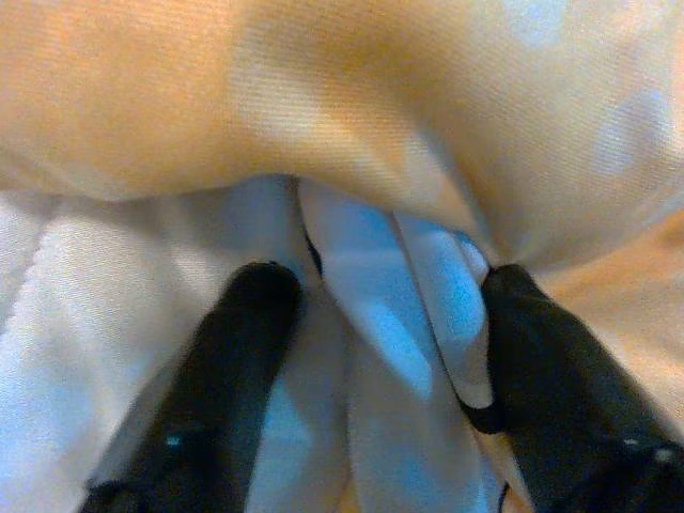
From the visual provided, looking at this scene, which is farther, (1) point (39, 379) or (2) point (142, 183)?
(1) point (39, 379)

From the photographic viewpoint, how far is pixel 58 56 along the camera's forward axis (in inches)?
2.23

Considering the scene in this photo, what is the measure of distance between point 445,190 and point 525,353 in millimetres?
31

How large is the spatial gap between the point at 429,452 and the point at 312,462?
0.025m

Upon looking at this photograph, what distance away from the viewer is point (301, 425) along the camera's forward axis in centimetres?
9.3

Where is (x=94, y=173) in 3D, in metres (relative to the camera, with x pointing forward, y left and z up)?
(0.065, 0.038, 0.013)

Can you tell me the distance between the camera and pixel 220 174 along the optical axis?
0.065 metres

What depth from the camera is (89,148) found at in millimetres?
62

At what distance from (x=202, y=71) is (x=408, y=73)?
1.03 inches

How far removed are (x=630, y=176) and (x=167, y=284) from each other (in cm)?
9.1

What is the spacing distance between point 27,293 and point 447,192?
0.294 ft

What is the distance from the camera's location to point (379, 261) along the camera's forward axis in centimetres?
8.3

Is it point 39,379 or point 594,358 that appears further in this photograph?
point 39,379

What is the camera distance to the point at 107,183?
6.7 cm

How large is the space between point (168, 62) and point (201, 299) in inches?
2.15

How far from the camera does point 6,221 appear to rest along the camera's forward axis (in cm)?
8.9

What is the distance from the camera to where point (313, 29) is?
0.172 ft

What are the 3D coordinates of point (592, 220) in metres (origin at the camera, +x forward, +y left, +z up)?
(0.076, -0.043, 0.007)

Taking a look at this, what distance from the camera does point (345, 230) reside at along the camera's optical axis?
8.2 cm

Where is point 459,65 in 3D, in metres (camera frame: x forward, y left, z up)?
(0.055, -0.014, 0.025)
